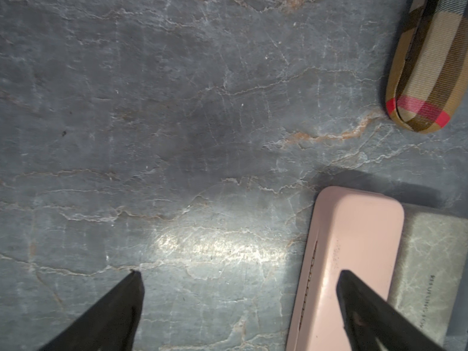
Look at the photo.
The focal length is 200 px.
From the wrist cam's point of view, where is the plaid case at 447,27 relative to the gripper's aim, horizontally and vertically? Measure in mm.
Right 155 mm, then up 107 mm
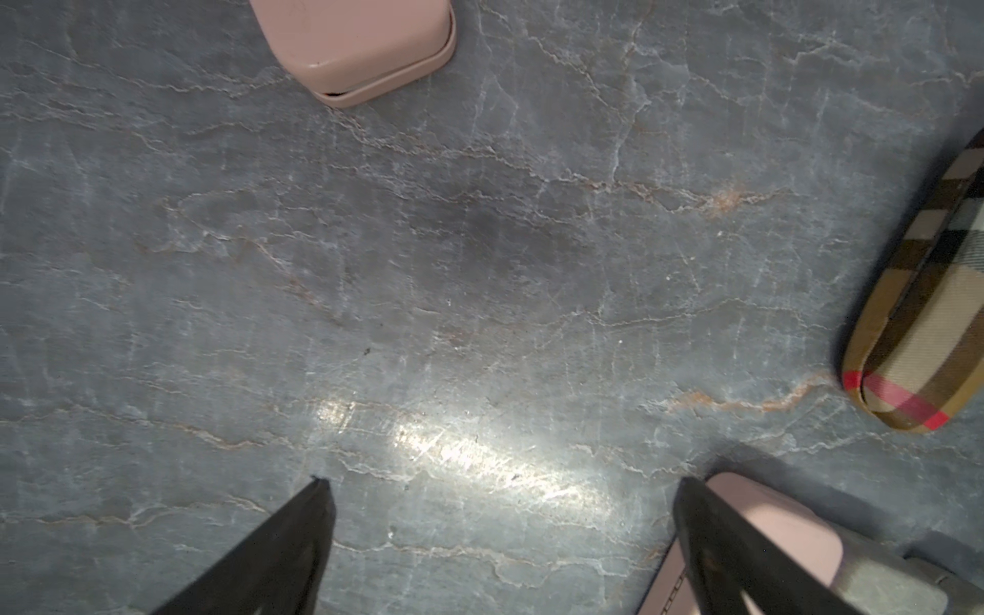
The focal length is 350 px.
From the wrist cam's point of view, where is the pink case at 353,47 relative to the gripper's aim, horizontally and vertically? Measure in mm.
Left 51 mm, then up 109 mm
